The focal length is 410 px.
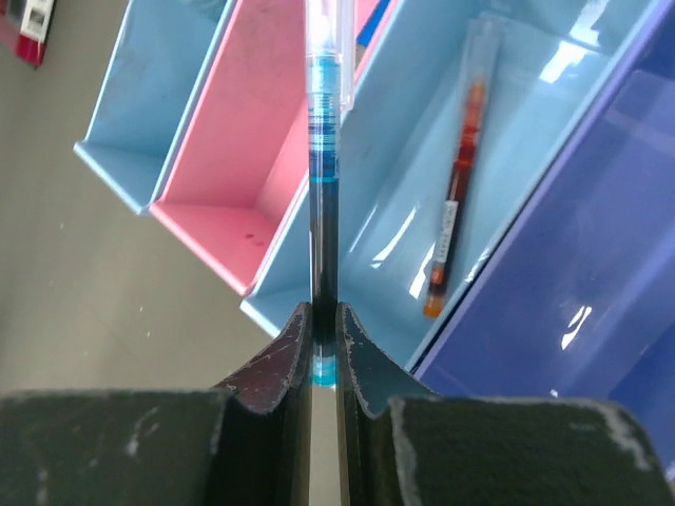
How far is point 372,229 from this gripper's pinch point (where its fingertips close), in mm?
89

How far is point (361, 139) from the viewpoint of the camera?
0.579 feet

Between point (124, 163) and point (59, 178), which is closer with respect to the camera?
point (124, 163)

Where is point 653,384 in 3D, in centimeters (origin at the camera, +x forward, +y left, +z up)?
(15.0, -11.6, -4.7)

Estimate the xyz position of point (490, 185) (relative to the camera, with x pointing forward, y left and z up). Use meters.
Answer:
(0.198, -0.074, 0.034)

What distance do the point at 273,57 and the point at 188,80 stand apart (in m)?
0.083

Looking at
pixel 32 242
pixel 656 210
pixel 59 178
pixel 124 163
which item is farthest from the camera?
pixel 32 242

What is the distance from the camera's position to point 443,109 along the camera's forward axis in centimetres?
20.6

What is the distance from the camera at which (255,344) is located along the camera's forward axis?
27.7cm

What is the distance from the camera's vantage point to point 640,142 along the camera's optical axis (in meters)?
0.168

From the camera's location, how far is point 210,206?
0.770 feet

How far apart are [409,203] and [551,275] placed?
0.076 m

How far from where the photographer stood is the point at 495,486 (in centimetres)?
3.0

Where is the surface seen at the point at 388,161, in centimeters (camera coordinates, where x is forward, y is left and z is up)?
(21.2, -2.6, 4.9)

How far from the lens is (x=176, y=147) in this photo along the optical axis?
0.658 ft

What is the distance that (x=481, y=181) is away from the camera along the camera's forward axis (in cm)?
19.9

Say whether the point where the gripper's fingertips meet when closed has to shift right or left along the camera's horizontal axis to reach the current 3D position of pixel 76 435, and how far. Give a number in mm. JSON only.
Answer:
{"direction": "left", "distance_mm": 16}

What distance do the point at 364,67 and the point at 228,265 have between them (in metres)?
0.102

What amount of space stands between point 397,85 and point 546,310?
12.1 centimetres

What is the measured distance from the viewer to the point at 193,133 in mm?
200

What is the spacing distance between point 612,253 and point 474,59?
0.108 meters

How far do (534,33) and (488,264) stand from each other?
120 millimetres

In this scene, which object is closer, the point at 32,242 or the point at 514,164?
the point at 514,164

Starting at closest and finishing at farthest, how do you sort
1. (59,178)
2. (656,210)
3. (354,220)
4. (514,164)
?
(656,210), (514,164), (354,220), (59,178)

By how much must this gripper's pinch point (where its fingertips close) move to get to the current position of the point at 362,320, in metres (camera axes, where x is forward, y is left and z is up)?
(0.066, -0.017, -0.013)

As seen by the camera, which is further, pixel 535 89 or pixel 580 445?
pixel 535 89

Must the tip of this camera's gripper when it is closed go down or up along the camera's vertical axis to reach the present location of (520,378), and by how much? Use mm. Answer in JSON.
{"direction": "down", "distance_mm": 38}
